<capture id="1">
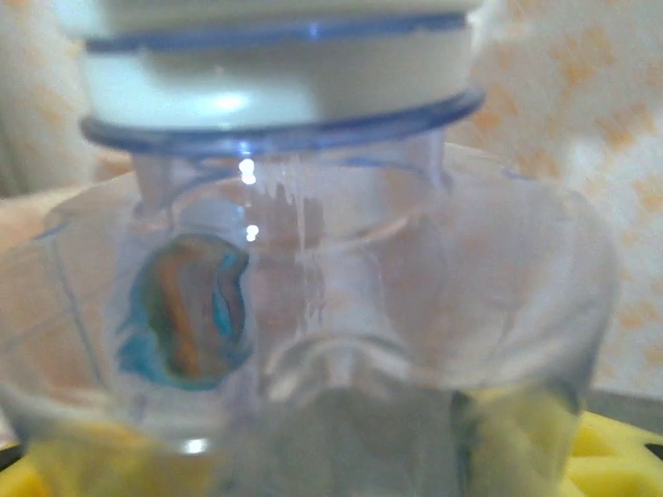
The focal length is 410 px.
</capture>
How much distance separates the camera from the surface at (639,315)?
The range from the camera to the surface at (639,315) is 558 mm.
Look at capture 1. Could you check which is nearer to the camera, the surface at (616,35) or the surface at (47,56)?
Looking at the surface at (616,35) and the surface at (47,56), the camera sits closer to the surface at (616,35).
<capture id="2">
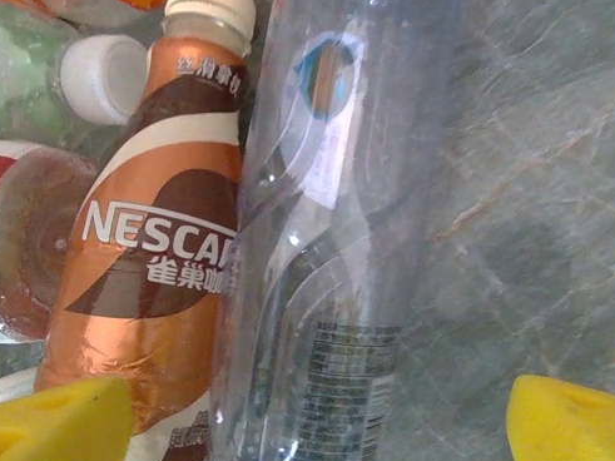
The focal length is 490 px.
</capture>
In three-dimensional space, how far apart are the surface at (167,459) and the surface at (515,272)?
As the crow flies, the surface at (167,459) to the surface at (515,272) is 117 mm.
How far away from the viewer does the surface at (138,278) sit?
The distance from the camera to the surface at (138,278) is 138 mm.
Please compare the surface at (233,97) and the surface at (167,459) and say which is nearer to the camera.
The nearer to the camera, of the surface at (233,97) and the surface at (167,459), is the surface at (167,459).
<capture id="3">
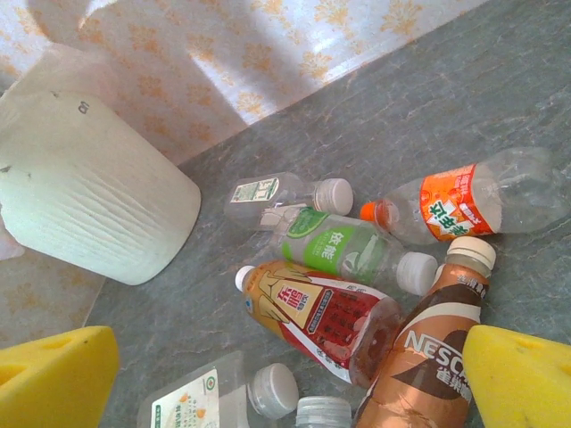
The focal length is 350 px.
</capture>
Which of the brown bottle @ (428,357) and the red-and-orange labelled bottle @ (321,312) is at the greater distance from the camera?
Between the brown bottle @ (428,357) and the red-and-orange labelled bottle @ (321,312), the greater distance from the camera belongs to the red-and-orange labelled bottle.
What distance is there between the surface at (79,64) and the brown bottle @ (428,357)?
The vector from the surface at (79,64) to the brown bottle @ (428,357) has a length of 539 mm.
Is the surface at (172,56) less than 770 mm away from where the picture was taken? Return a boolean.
True
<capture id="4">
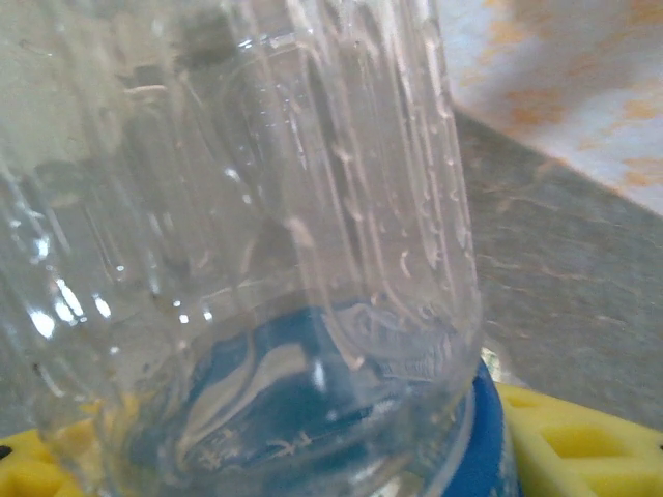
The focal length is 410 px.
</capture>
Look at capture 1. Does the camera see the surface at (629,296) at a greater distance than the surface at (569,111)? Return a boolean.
True
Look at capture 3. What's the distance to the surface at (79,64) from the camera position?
The surface at (79,64) lies at roughly 473 mm from the camera.
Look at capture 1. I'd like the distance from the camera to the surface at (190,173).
Relative to the camera, the surface at (190,173) sits at a depth of 260 mm.
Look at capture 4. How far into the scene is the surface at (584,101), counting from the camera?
The z-distance from the camera to the surface at (584,101) is 373 mm.
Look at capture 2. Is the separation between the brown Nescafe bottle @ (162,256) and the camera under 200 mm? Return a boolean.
True
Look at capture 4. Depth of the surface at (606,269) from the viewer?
The camera is separated from the surface at (606,269) by 404 mm.
